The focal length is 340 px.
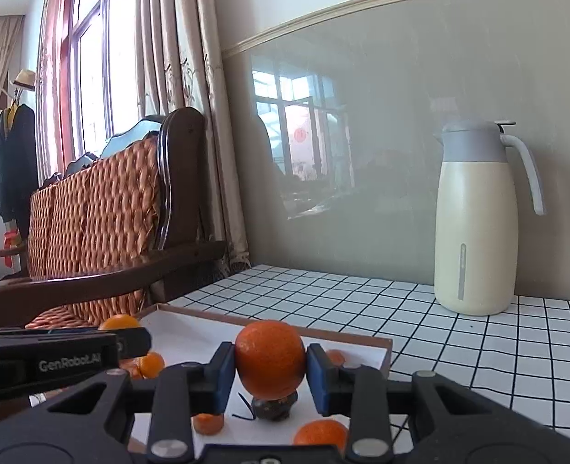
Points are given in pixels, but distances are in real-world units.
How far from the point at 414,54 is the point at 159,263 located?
64.4 cm

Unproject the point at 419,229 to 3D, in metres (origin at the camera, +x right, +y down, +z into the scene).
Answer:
(0.249, -0.010, 0.604)

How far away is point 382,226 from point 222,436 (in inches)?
19.73

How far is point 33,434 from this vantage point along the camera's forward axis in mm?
45

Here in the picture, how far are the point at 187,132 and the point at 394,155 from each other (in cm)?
47.5

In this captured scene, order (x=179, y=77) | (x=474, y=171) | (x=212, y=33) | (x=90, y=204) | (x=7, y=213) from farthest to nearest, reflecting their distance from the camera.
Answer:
(x=7, y=213) → (x=90, y=204) → (x=179, y=77) → (x=212, y=33) → (x=474, y=171)

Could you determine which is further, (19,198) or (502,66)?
(19,198)

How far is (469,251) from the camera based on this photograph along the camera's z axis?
420 mm

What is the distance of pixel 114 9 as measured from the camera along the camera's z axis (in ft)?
4.329

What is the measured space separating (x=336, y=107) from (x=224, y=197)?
0.349 meters

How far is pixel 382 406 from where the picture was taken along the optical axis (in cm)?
6.9

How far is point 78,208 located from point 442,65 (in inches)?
47.15

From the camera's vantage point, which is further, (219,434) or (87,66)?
(87,66)

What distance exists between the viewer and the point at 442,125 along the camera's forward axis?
1.783 feet

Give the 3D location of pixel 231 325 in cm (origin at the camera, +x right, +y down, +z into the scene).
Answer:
(-6.6, 11.4, 40.5)

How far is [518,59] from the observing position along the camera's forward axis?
42.8 cm

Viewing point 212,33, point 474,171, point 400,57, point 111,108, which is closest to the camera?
point 474,171

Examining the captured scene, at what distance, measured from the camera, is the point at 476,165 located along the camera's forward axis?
1.329ft

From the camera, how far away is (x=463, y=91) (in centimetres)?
50.6

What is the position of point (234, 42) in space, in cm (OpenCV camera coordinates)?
(-12.8, -51.1, 80.9)

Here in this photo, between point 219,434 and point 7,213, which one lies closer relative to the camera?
point 219,434

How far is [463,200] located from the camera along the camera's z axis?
42.2cm

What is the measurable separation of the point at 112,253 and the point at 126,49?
102.3cm
